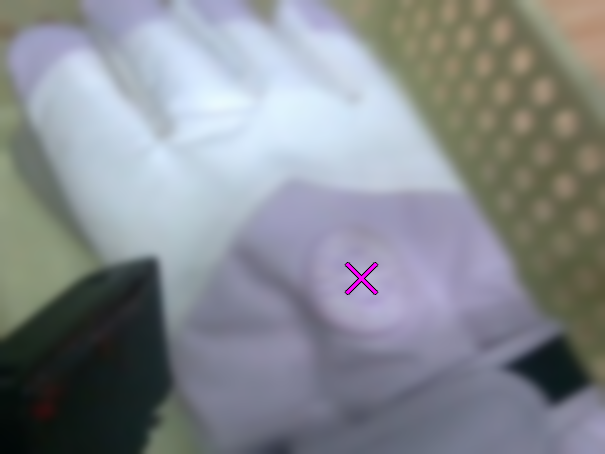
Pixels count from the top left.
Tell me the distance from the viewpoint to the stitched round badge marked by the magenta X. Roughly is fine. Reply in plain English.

Its depth is about 14 cm.

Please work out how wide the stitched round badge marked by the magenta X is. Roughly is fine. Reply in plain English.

Probably around 3 cm.

